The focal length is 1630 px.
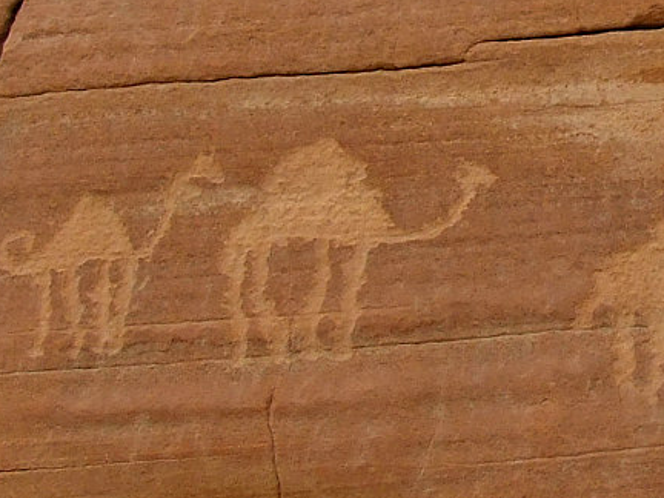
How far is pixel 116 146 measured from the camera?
8.21ft

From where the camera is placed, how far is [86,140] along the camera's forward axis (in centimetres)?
252

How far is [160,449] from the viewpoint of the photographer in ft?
7.91

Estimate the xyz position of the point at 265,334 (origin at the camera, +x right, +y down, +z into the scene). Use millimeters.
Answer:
(-87, 121, 2388)

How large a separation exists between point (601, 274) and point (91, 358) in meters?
0.74

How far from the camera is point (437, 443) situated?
7.54 ft

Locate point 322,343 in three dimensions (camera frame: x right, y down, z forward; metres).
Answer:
(-0.01, 0.13, 2.36)

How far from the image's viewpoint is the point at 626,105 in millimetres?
2296

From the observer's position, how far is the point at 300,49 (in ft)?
8.02

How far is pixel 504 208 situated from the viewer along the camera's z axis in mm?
2316

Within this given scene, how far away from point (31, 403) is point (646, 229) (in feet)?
2.98

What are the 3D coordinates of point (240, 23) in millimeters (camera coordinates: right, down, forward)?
(-123, -326, 2483)

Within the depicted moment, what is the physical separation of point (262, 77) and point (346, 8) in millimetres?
157

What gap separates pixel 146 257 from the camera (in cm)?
245

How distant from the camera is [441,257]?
2.33m

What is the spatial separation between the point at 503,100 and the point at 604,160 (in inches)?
6.8

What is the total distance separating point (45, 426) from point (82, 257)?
0.80 feet

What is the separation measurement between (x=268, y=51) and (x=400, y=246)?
354mm
